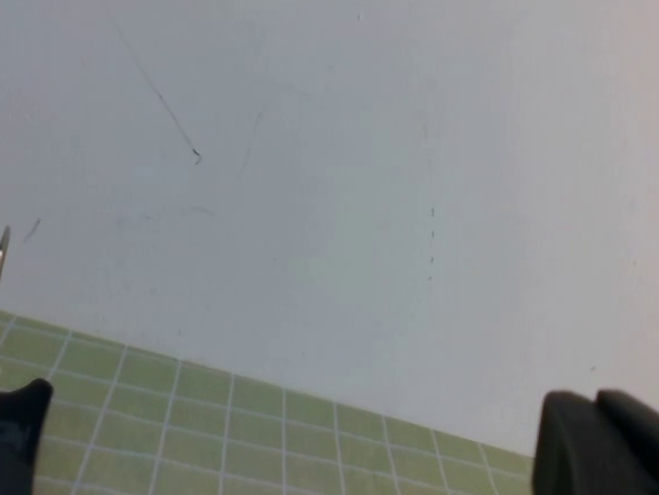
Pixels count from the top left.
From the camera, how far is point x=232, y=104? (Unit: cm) 52.4 cm
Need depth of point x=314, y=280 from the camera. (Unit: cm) 59.3 cm
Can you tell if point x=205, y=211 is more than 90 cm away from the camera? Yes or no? No
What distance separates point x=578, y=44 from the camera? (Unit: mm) 498 mm
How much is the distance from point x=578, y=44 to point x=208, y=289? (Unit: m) 0.351 m
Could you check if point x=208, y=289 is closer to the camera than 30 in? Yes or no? Yes
